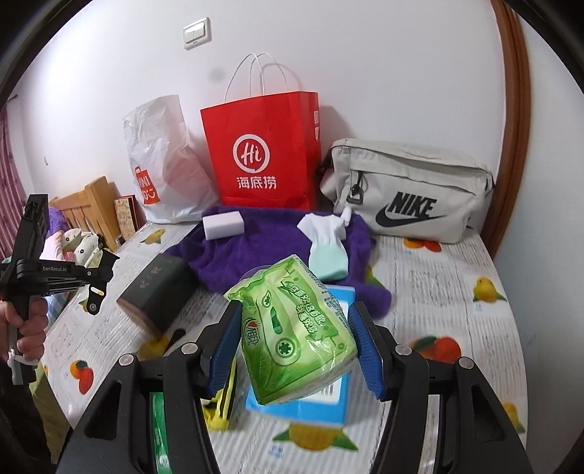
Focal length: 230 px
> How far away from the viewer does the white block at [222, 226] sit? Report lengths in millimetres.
429 millimetres.
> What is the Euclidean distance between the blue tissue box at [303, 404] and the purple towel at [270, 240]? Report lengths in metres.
0.323 metres.
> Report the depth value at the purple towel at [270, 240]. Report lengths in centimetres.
44.0 centimetres.
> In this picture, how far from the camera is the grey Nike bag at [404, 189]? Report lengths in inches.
14.4 inches.
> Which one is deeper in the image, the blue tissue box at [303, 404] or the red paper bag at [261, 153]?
The red paper bag.
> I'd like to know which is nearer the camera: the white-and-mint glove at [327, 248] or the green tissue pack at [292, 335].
The green tissue pack.
